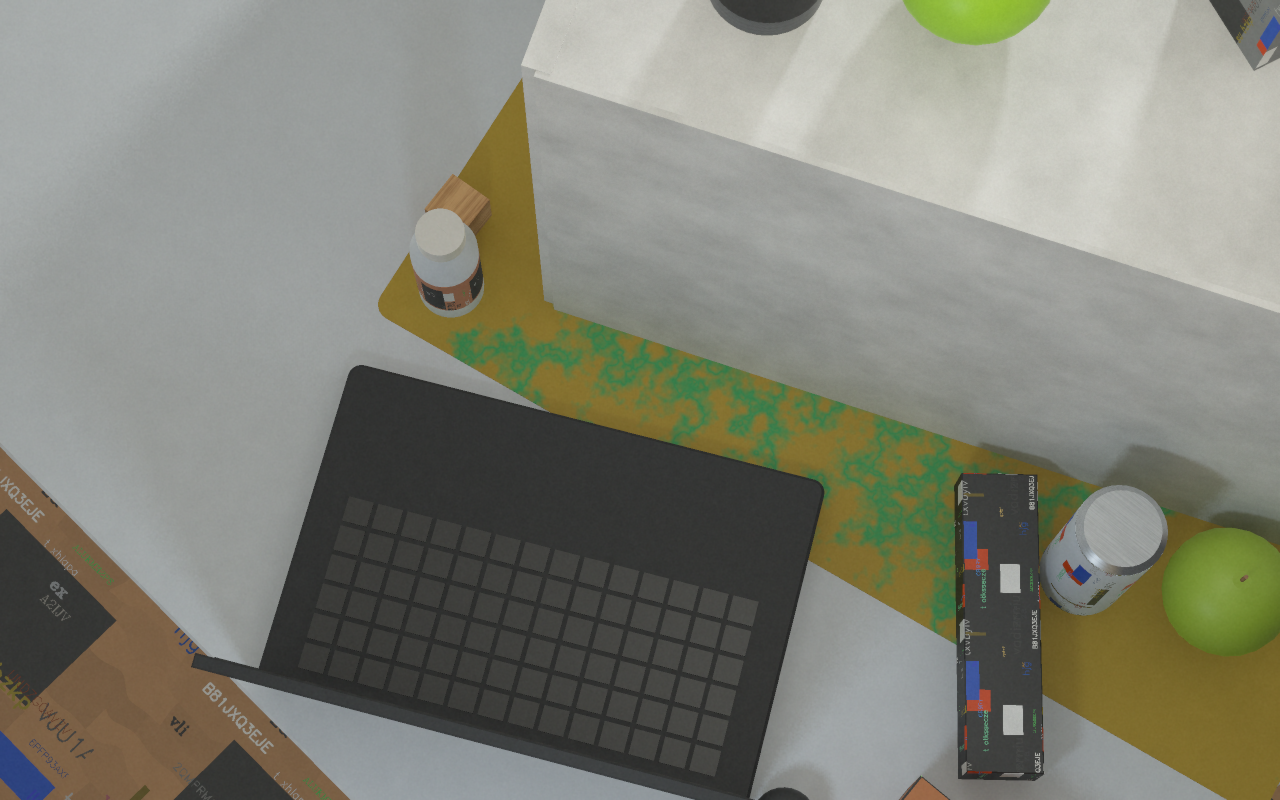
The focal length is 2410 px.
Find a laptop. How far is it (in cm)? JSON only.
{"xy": [542, 586], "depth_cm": 149.2}
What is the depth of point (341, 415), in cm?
152.1
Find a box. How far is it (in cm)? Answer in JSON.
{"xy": [998, 627], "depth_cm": 146.4}
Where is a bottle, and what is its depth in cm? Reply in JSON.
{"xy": [446, 264], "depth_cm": 146.8}
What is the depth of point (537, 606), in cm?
148.9
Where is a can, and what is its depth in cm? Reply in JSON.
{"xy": [1103, 550], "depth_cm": 137.6}
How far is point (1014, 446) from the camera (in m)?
1.504
